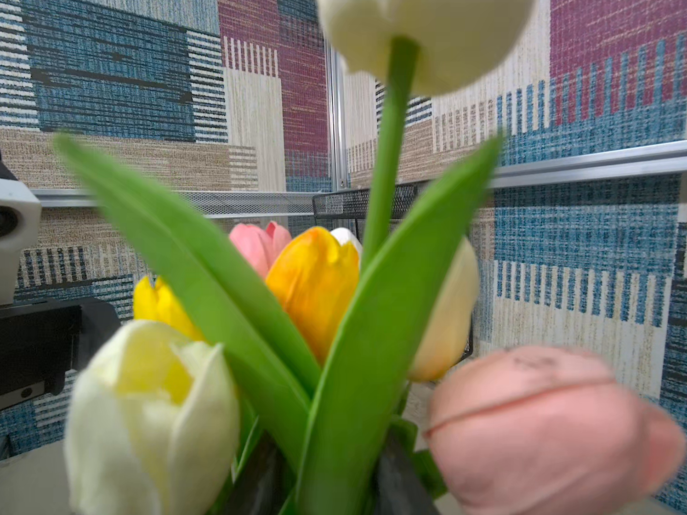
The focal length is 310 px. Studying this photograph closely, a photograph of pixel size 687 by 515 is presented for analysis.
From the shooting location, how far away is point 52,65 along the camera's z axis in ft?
1.691

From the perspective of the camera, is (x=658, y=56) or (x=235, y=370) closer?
(x=235, y=370)

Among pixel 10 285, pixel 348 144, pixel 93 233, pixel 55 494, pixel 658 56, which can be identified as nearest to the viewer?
pixel 10 285

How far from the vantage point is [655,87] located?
1.227 feet

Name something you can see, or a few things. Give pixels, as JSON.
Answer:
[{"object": "tall white tulip", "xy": [426, 31]}]

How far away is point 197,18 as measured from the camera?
64.1cm

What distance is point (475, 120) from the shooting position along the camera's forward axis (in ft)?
1.793

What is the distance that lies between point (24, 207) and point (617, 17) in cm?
59.5

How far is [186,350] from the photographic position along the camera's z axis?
0.068m

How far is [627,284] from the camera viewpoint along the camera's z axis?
421 millimetres

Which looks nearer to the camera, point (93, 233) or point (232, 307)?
point (232, 307)

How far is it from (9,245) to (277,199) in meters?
0.597

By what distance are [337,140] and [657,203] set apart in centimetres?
64.5

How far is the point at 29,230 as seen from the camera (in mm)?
158

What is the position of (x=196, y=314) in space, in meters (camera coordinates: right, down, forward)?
(-0.035, 0.012, 0.071)

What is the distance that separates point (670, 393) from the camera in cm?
39.8

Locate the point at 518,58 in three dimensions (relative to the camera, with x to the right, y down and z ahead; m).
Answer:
(0.259, -0.277, 0.478)

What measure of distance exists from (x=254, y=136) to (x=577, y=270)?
2.221 feet
